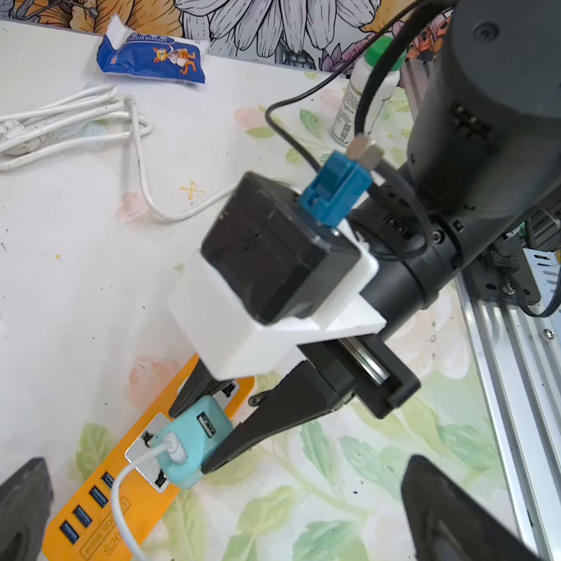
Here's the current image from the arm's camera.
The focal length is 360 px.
right of the claw: the teal charger block? True or false? -> false
does the tool need to go right to center on the orange power strip
True or false? -> false
If we only count the gripper's forward direction, how far is the orange power strip from the fingertips in mm? -> 55 mm
The teal charger block — depth in mm? -> 181 mm
Which one, up or down in the camera frame, makes the tool point straight at the orange power strip? -> down
